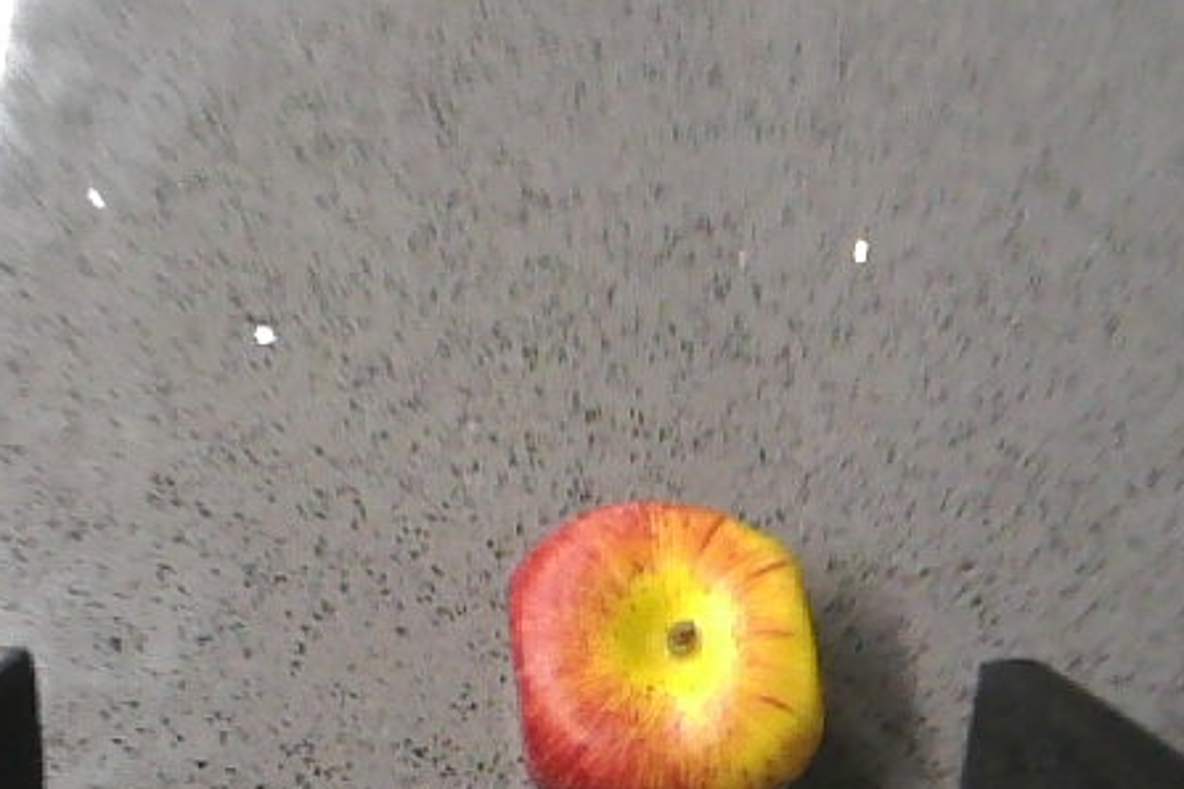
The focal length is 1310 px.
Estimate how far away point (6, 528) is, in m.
0.337
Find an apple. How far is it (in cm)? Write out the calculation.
Position in the image: (660, 615)
Opposite edges: (516, 683), (814, 650)
Apparent span = √((814 − 516)² + (683 − 650)²) = 300 px
Real span ≈ 5.9 cm
Depth = focal length × real span / apparent span = 1310 × 5.9 / 300 = 25.8 cm
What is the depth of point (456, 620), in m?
0.326
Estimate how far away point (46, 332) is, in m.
0.361
